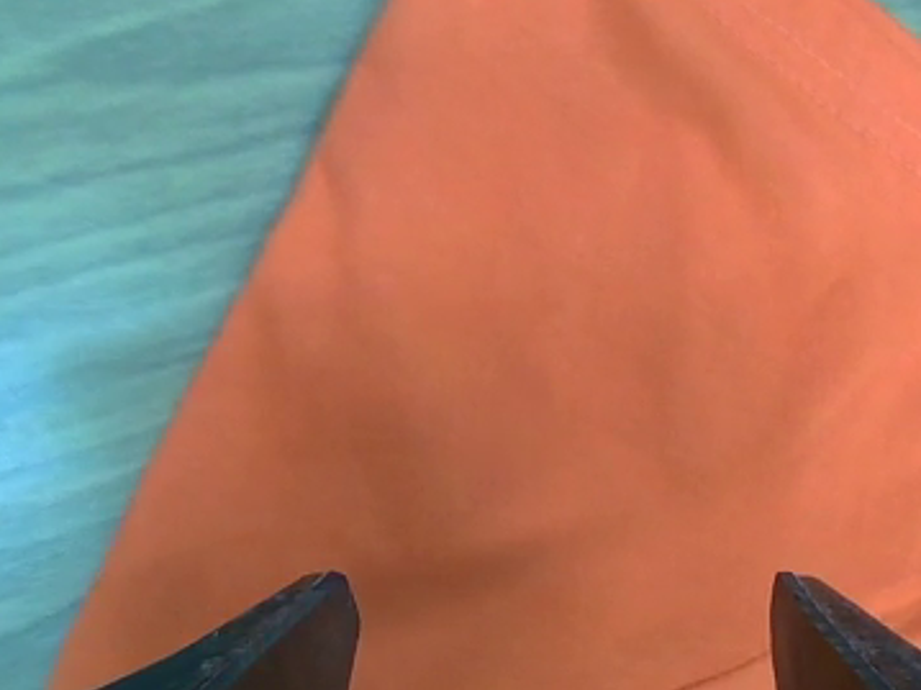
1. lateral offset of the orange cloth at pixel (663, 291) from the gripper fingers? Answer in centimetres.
1.8 centimetres to the right
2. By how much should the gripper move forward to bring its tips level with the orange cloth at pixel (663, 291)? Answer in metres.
roughly 0.069 metres
